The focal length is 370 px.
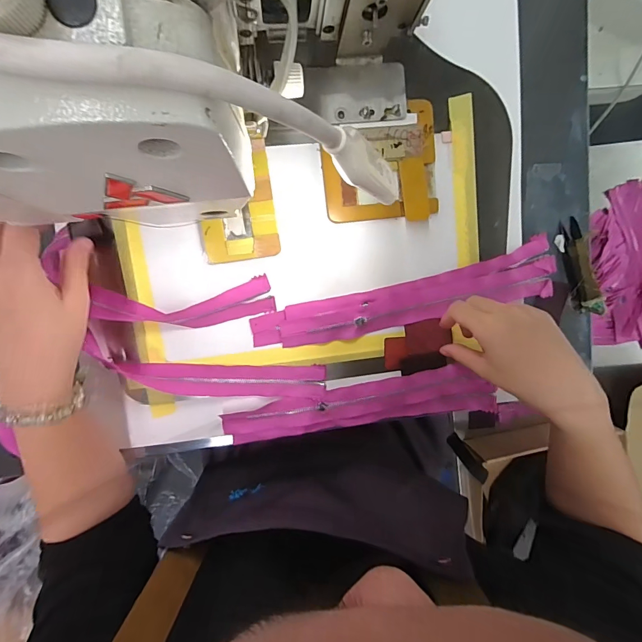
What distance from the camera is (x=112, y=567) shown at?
36.1 centimetres

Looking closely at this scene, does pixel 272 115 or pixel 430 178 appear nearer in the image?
pixel 272 115

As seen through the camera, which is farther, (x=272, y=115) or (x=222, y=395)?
(x=222, y=395)

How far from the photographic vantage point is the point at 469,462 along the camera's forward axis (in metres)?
0.648

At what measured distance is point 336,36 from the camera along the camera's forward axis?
31.3 cm

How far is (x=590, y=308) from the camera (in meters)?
0.398

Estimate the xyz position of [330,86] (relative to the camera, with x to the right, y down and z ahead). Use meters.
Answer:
(0.009, -0.223, 0.348)

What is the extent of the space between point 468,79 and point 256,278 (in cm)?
29.0

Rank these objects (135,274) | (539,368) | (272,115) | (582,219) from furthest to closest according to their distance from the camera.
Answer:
(582,219), (135,274), (539,368), (272,115)

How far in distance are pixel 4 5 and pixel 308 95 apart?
0.295 metres

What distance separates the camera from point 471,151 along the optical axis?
37.3 cm

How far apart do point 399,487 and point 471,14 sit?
1.518 ft

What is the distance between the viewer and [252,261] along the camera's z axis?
360mm

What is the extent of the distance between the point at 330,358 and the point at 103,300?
22.7 centimetres

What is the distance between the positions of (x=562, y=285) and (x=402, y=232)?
0.190 meters

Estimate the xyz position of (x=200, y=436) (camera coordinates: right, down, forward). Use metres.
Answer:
(-0.127, 0.121, 0.383)

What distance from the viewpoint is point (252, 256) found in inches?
14.12

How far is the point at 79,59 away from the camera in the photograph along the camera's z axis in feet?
0.311

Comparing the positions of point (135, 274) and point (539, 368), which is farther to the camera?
point (135, 274)

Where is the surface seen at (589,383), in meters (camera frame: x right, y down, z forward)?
(0.211, 0.049, 0.287)

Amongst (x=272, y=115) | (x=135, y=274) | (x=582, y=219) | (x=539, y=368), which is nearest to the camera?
(x=272, y=115)

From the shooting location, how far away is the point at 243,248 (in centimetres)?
35.6

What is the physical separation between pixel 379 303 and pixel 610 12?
522 millimetres
